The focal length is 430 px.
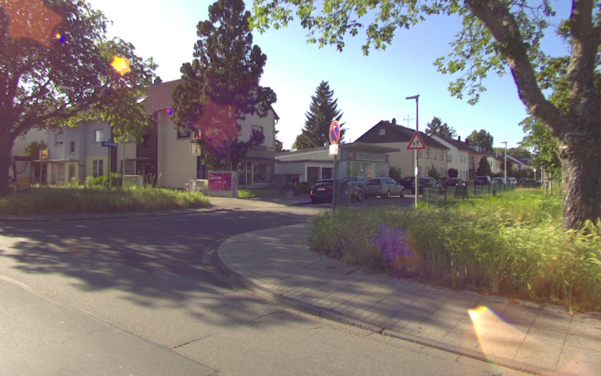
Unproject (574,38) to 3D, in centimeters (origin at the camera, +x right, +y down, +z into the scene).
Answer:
(373, -201, 633)

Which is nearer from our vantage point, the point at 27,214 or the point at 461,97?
the point at 461,97

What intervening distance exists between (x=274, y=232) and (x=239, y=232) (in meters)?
1.25

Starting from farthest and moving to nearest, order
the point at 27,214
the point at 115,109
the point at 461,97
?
the point at 115,109 → the point at 27,214 → the point at 461,97

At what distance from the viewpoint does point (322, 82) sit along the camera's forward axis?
59.6 metres

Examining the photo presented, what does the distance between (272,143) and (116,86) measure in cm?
2087

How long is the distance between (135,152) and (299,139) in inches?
1225

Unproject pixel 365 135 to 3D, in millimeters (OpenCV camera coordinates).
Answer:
(9498, -7642, 65688)

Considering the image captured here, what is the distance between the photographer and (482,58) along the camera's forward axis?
33.4 feet

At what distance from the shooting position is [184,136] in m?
33.3

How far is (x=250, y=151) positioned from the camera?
1432 inches

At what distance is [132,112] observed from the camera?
21.6 m

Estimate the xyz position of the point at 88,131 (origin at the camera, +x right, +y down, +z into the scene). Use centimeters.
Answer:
(-2078, -533, 4008)

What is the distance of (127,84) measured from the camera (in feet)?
65.5

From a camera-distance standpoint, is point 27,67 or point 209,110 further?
point 209,110

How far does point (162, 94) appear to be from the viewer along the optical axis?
3774cm

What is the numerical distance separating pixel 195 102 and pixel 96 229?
19.3 meters

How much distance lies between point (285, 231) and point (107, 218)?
7.17 meters

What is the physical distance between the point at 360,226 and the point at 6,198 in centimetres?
1336

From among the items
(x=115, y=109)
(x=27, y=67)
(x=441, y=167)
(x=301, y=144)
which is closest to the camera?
(x=27, y=67)

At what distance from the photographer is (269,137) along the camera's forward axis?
127ft

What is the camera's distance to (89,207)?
1579 centimetres
